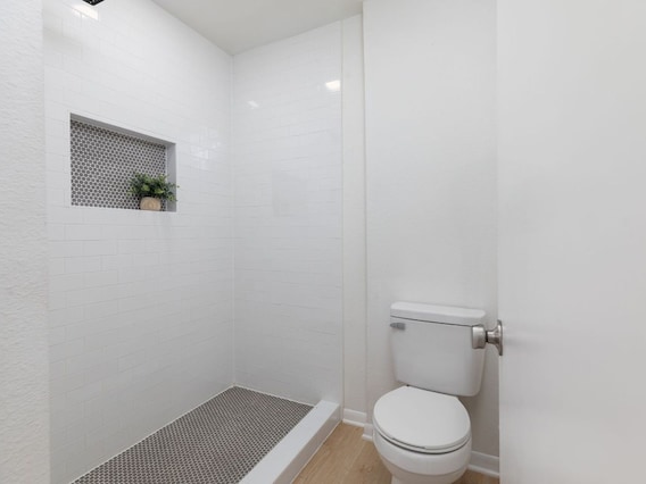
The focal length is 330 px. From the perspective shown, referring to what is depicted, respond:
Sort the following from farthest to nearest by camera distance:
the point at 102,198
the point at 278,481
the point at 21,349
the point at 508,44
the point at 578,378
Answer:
the point at 102,198
the point at 278,481
the point at 21,349
the point at 508,44
the point at 578,378

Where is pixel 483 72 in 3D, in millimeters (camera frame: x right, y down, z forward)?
(806, -852, 1633)

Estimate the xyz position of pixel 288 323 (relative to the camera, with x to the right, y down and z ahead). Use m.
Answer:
(-0.24, 0.56, 2.24)

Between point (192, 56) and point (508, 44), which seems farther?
point (192, 56)

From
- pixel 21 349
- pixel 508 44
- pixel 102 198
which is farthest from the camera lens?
pixel 102 198

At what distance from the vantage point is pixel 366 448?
1.80 meters

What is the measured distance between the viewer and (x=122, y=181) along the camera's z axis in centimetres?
183

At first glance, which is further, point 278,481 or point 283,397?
point 283,397

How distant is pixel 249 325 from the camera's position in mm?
2394

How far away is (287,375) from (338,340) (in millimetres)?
483

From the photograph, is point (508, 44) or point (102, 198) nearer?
point (508, 44)

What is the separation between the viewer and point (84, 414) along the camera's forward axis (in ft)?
5.17

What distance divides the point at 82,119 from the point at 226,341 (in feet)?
5.30

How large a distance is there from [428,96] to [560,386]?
178cm

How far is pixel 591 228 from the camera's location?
20 cm

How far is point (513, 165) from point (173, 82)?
211 cm

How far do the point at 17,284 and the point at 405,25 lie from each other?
2010 mm

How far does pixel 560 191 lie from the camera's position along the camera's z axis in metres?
0.27

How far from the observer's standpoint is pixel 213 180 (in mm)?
2297

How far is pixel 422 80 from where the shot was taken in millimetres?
1764

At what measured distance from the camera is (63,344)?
1499mm

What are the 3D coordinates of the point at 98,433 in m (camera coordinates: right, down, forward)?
(-1.11, 0.94, 1.62)

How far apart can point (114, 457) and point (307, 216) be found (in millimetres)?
1664
